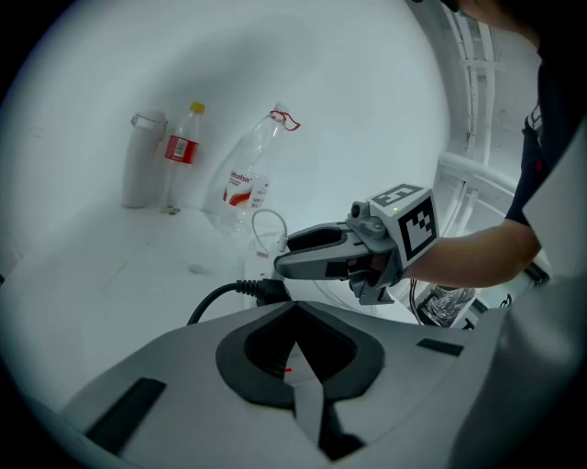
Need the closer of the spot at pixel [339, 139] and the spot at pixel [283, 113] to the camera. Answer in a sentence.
Of the spot at pixel [339, 139] and the spot at pixel [283, 113], the one in front from the camera's view is the spot at pixel [283, 113].
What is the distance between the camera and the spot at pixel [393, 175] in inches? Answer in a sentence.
The range from the camera to the spot at pixel [393, 175] is 23.6 inches.
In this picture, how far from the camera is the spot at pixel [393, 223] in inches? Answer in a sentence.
In this image, the depth of the spot at pixel [393, 223] is roughly 4.7 inches.
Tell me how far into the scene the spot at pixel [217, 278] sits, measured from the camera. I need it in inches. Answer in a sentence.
The camera is separated from the spot at pixel [217, 278] by 7.5 inches.
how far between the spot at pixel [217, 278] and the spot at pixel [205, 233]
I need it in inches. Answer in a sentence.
Measured point to point, the spot at pixel [217, 278] and the spot at pixel [205, 233] are 5.0 inches apart.
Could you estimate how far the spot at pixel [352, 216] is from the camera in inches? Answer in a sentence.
The distance from the camera to the spot at pixel [352, 216] is 7.3 inches.
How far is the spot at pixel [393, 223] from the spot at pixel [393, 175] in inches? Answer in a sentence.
The direct distance between the spot at pixel [393, 223] and the spot at pixel [393, 175] works out to 27.6 inches.
